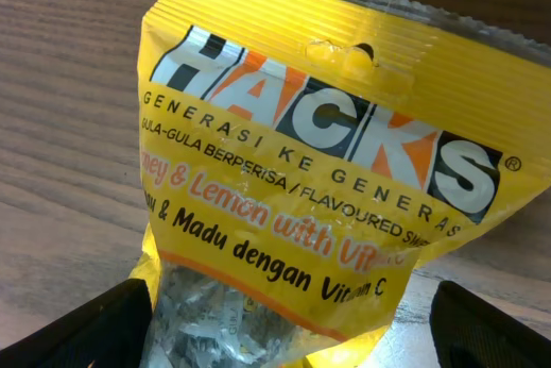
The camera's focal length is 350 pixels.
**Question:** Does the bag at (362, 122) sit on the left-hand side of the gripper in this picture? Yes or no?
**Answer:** No

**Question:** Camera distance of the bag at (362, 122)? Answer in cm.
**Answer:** 7.9

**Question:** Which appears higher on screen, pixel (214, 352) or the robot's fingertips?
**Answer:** The robot's fingertips

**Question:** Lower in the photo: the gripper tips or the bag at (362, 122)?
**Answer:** The gripper tips

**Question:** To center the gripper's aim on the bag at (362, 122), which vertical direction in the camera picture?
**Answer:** up

